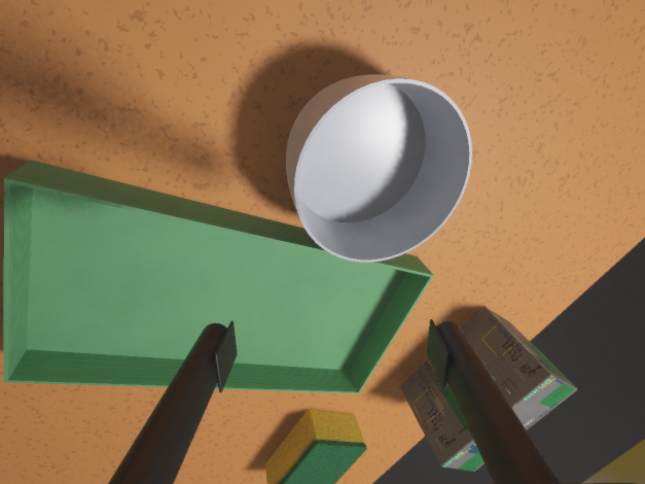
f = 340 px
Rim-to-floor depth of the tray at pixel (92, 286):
2.5 cm
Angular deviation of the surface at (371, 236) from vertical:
4°
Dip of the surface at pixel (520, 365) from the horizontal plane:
90°
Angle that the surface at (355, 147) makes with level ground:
0°
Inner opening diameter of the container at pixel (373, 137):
9.7 cm
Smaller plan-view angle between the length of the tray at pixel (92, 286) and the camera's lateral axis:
23°
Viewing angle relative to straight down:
34°
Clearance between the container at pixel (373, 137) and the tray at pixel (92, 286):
0.9 cm
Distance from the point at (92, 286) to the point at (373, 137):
20.1 cm
